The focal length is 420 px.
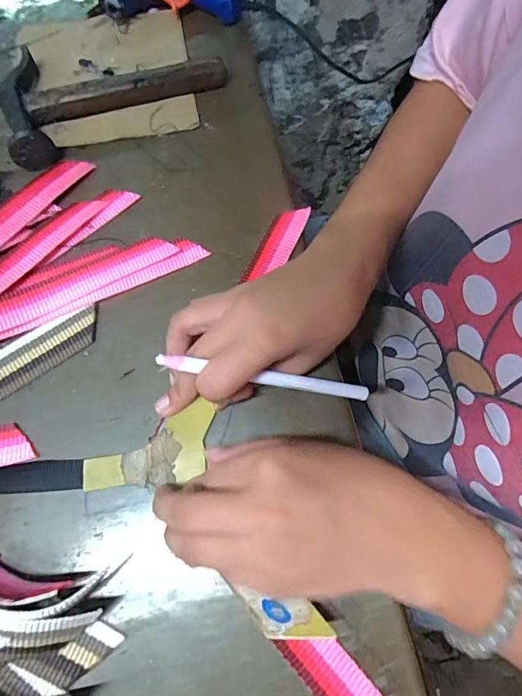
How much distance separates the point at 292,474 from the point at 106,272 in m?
0.200

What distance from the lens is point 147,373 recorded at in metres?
0.288

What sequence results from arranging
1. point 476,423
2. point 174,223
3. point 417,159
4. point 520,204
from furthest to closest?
point 174,223 > point 417,159 > point 476,423 > point 520,204

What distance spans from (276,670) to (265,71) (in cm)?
57.0

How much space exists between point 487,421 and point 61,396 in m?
0.264

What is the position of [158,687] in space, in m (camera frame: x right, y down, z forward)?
(-0.052, 0.172, 0.241)

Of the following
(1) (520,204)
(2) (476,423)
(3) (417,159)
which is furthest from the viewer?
(3) (417,159)

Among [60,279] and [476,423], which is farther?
[60,279]

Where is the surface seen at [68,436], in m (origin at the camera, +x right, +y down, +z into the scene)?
(-0.121, 0.053, 0.280)

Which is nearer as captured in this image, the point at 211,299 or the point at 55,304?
the point at 211,299

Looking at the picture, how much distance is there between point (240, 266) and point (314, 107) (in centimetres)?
34.6

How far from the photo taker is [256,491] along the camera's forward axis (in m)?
0.201

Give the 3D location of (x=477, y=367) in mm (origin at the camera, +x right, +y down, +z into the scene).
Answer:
(126, 10, 242)

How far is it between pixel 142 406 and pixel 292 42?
0.426m

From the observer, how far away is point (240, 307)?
238 millimetres

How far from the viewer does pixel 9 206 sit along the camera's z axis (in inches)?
12.46

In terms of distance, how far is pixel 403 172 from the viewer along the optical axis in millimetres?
282

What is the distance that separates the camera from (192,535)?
0.206 metres

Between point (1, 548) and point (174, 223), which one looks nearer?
point (1, 548)

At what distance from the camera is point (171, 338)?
255 mm

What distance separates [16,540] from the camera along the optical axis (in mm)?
264

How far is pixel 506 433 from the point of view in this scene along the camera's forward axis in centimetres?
22.5

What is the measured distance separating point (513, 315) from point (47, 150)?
351mm
